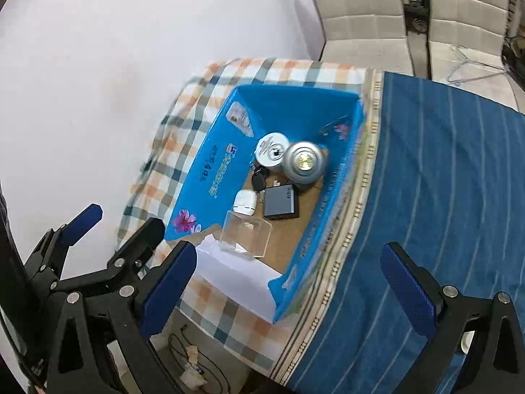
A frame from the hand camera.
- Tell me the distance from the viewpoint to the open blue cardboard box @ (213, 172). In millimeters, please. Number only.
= 396
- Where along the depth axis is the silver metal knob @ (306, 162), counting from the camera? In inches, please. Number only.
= 13.3
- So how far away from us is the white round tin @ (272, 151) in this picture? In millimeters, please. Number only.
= 392
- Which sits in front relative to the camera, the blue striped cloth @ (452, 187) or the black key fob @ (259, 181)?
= blue striped cloth
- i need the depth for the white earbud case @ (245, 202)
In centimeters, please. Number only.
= 40.2
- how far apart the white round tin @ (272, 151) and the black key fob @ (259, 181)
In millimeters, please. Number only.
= 66
